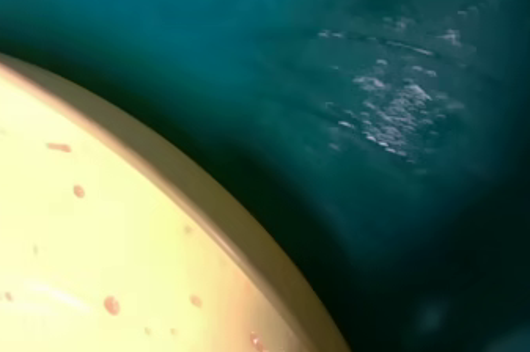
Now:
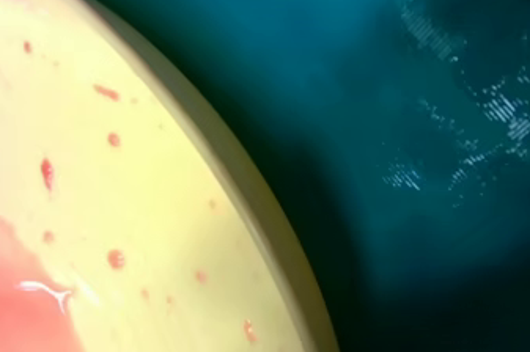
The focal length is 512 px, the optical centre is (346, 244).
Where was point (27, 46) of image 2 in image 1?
moved
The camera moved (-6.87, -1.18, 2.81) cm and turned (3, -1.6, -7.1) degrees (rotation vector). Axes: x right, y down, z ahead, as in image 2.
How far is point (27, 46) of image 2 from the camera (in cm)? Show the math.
Match in image 1: it moved, so can't triangulate
Depth by eye ~ 10.0 cm
